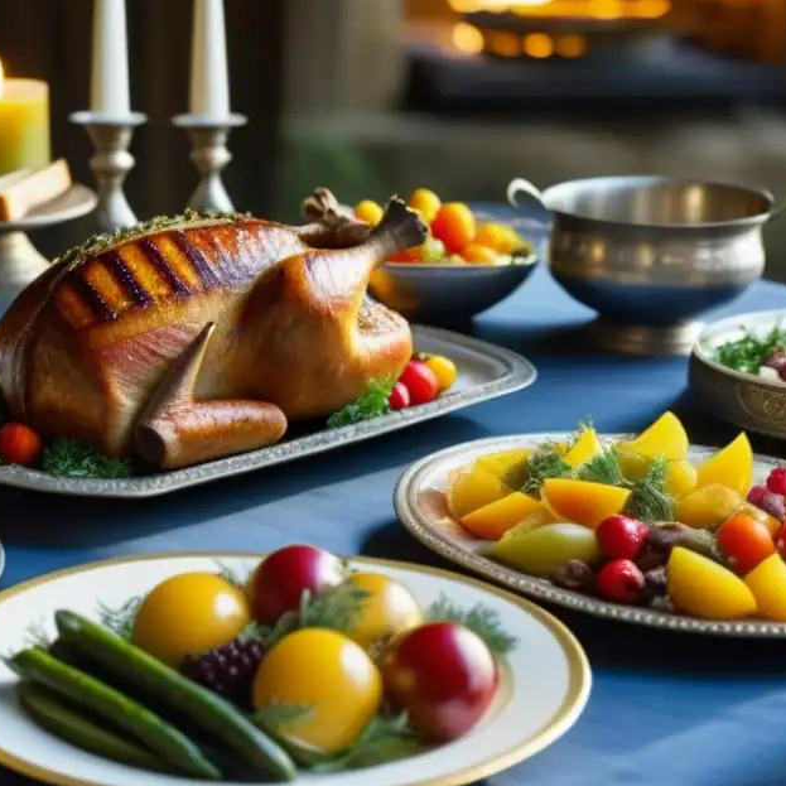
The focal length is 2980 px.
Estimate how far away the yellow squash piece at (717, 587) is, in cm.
157.5
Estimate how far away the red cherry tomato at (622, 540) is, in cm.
161.3
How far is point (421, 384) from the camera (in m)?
1.961
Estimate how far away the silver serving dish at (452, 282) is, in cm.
218.4
